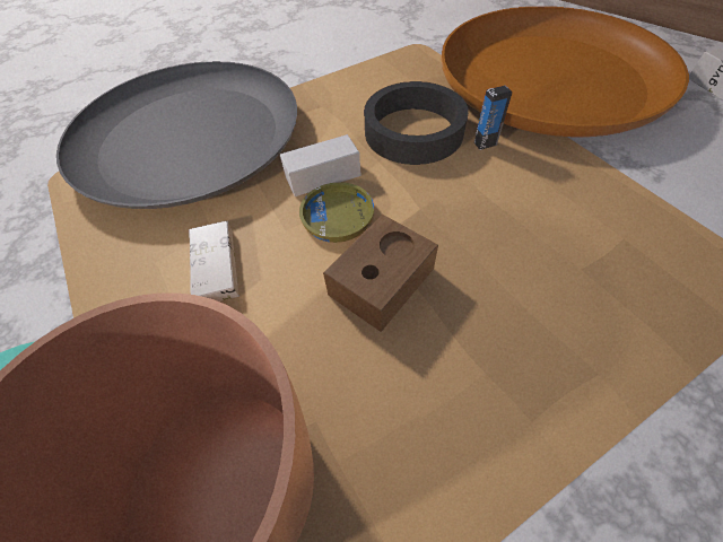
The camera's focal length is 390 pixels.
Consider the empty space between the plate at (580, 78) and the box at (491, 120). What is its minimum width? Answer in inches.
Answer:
0.2
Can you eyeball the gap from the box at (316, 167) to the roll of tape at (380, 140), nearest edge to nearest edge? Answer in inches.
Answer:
0.9
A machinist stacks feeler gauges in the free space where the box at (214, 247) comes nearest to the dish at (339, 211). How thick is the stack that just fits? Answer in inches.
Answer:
2.2
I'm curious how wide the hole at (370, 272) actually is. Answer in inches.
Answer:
0.5
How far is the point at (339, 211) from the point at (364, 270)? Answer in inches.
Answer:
3.2
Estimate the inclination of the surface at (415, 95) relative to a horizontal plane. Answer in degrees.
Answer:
90
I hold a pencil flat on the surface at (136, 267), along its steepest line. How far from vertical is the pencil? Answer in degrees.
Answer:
90
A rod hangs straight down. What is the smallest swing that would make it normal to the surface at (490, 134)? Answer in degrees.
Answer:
90
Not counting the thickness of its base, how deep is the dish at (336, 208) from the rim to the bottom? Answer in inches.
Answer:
0.3
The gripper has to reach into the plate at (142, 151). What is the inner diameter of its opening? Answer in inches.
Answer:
8.4
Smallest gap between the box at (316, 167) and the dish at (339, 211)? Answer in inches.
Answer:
0.2
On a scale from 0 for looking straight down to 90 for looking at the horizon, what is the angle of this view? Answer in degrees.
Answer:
35
